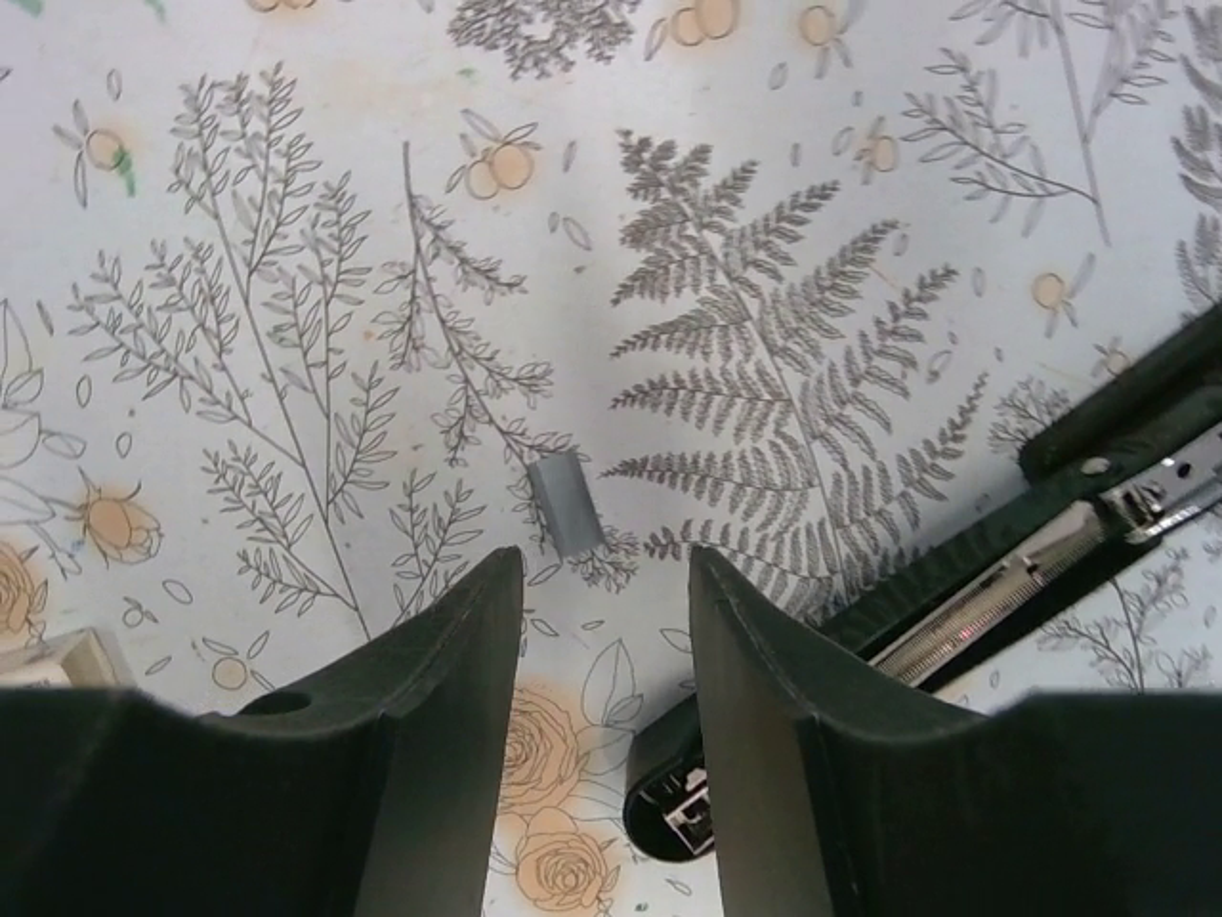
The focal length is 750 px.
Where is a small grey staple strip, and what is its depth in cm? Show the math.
Position in the image: (558, 478)
Edges: (550, 457), (581, 551)
Span in pixels = √((581 − 550)² + (551 − 457)²) = 99 px
Physical span ≈ 2.6 cm
Distance = focal length × physical span ÷ span in pixels = 750 × 2.6 ÷ 99 = 19.7 cm
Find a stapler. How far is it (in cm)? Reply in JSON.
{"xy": [1127, 469], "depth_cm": 17.4}
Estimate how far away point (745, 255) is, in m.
0.185
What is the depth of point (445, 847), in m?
0.082
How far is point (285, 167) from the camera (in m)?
0.175
